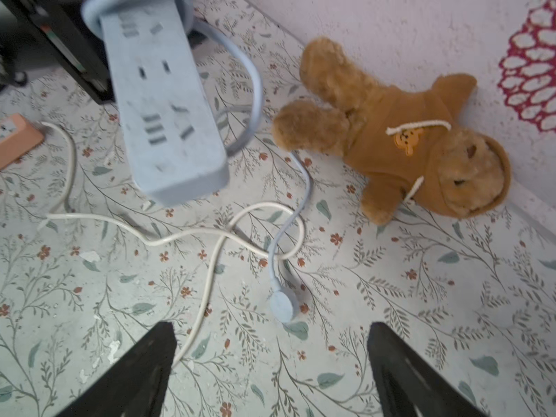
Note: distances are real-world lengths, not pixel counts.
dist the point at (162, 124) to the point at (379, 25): 439 mm.
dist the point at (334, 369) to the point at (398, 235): 191 mm.
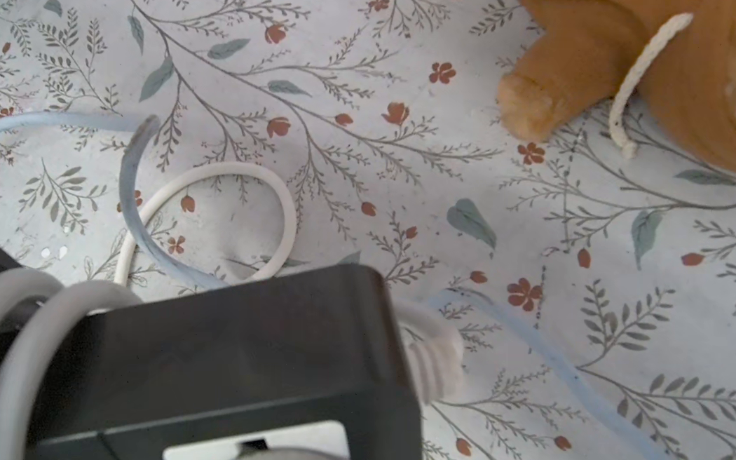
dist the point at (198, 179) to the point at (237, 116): 50 mm.
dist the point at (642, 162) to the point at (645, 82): 42 mm.
